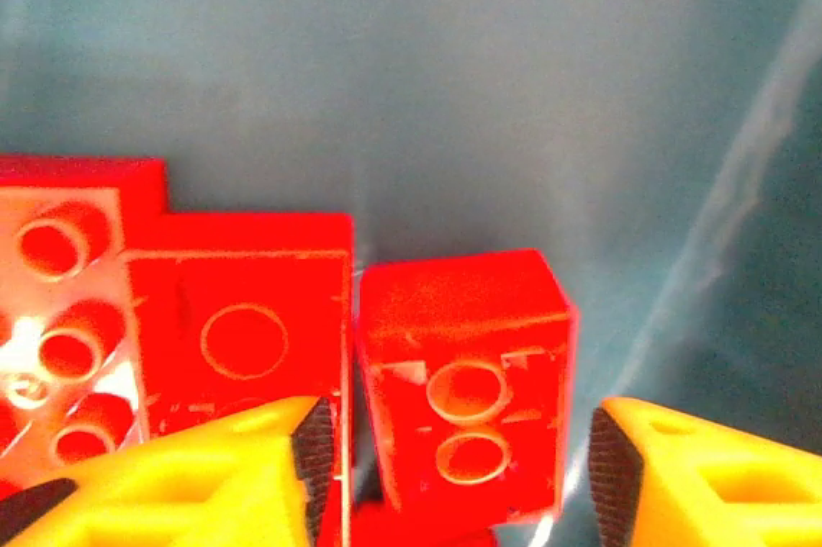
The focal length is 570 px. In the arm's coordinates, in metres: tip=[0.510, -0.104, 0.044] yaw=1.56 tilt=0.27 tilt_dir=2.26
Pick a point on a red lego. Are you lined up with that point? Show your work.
Red lego: at (461, 372)
Going straight down, the gripper lands at: (458, 417)
Gap right in the picture: about 0.000 m
Gap up in the picture: about 0.008 m
Picture right, in the arm's axes = (cos(yaw), sin(yaw)) = (cos(1.56), sin(1.56)) = (0.011, 1.000)
Picture up, in the arm's axes = (-sin(yaw), cos(yaw)) = (-1.000, 0.011)
Move = gap right * picture right + gap up * picture up = 0.000 * (0.011, 1.000) + 0.008 * (-1.000, 0.011) = (-0.008, 0.000) m
Goal = tip + move = (0.510, -0.104) + (-0.008, 0.000) = (0.502, -0.104) m
Distance to move = sqrt((-0.008)^2 + 0.000^2) = 0.008 m
Lined up (within 0.02 m)? 0.008 < 0.02, so yes
